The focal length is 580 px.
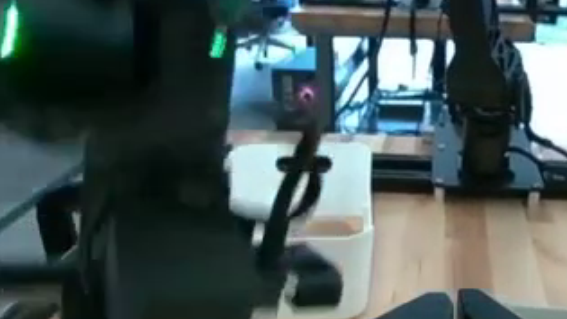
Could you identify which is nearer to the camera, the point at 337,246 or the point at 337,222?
the point at 337,246

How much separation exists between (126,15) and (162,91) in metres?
0.03

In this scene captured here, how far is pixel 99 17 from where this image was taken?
21.6cm

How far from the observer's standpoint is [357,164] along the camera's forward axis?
0.59 metres

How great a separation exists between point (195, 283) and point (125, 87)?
75mm

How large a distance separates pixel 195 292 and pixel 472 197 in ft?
1.63

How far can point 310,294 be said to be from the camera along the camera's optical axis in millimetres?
293

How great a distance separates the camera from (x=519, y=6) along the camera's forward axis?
74.28 inches

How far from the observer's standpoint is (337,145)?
0.62 meters

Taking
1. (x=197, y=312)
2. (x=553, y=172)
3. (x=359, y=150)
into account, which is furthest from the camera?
(x=553, y=172)

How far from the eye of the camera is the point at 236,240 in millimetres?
243

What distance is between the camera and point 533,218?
0.59 metres

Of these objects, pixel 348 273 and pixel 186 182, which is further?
pixel 348 273

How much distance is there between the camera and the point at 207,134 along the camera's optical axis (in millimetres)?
254

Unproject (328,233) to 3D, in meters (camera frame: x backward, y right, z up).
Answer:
(-0.536, 0.042, -0.068)

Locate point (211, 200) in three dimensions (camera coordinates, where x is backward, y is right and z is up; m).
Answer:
(-0.262, -0.030, -0.018)

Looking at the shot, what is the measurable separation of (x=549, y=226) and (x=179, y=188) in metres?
0.46

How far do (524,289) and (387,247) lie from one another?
0.14 metres

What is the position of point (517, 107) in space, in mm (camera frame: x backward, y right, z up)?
(-615, 256, 59)

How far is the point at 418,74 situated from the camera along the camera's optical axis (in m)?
2.90

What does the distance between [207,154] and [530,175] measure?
1.617ft

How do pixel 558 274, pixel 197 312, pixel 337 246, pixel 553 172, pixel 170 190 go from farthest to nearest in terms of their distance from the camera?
pixel 553 172 → pixel 558 274 → pixel 337 246 → pixel 170 190 → pixel 197 312
